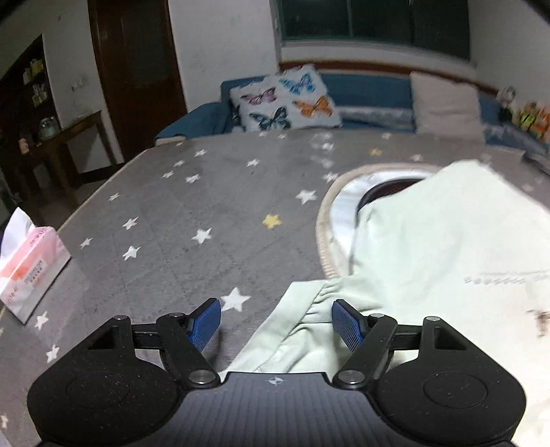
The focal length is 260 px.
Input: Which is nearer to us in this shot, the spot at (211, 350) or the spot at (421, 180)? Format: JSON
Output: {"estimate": "spot at (211, 350)"}
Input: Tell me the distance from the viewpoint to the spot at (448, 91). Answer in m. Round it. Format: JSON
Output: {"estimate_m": 1.28}
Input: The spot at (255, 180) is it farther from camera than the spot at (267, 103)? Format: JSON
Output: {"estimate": false}
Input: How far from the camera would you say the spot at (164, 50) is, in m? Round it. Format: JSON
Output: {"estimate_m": 1.55}
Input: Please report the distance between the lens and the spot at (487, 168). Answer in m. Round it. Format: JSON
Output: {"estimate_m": 0.36}
